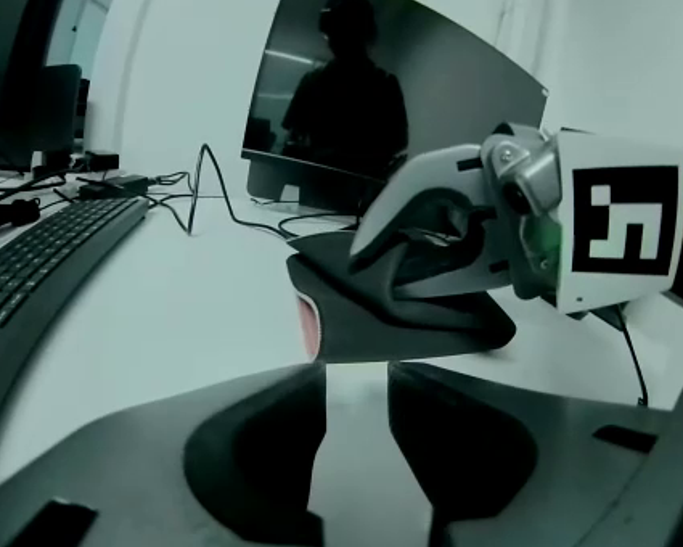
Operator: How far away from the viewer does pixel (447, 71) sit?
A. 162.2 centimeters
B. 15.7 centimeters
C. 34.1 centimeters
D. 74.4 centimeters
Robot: C
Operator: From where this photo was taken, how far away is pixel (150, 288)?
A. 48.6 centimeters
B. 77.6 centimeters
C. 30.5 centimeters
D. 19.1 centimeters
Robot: D
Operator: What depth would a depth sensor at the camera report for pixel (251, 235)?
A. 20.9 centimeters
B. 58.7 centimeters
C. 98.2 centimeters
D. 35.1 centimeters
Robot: D
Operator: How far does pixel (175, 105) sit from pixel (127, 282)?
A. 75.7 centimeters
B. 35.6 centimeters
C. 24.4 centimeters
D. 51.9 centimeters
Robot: D
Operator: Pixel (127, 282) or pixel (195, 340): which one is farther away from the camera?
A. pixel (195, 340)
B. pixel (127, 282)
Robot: B
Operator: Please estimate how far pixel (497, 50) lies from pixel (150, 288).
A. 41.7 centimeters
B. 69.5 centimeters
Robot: B
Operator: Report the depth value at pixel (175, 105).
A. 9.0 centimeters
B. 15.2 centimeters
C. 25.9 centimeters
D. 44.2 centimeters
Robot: D
